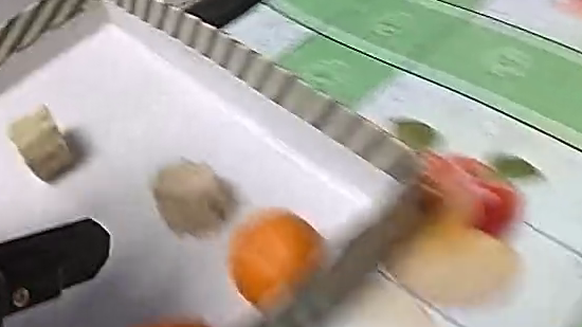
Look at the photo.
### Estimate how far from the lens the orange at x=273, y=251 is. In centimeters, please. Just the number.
20.3

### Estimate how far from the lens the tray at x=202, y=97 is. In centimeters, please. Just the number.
29.2

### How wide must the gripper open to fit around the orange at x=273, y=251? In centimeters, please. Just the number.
3.1

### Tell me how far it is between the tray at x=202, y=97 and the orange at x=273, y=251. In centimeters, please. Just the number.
11.6

